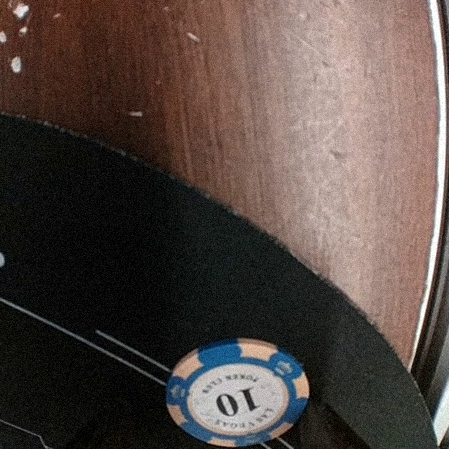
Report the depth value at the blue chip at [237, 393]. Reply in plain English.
8.6 centimeters or so.
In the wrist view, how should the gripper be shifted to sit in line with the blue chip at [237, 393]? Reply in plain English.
The offset is 0.5 centimeters right and 1.3 centimeters up.
